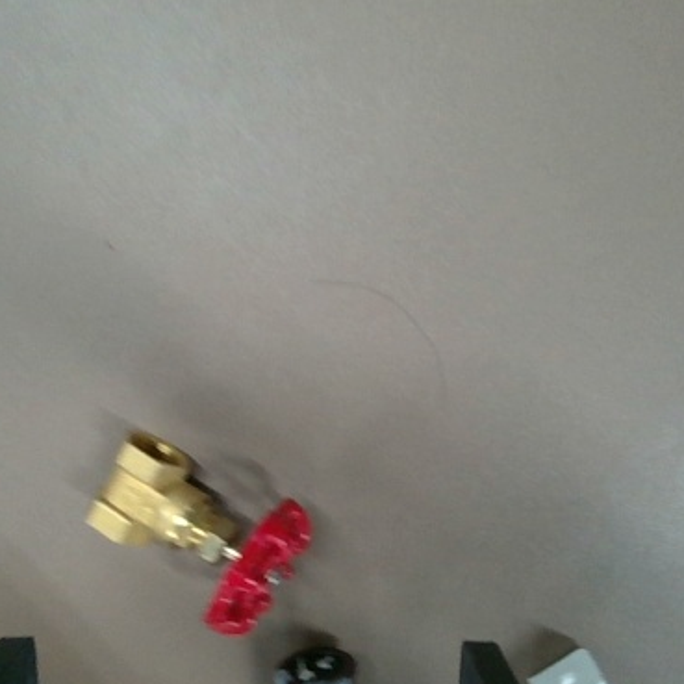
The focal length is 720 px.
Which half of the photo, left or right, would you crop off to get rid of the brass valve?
Left.
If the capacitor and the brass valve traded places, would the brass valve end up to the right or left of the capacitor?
Right.
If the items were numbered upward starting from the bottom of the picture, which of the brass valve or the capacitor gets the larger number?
The brass valve.
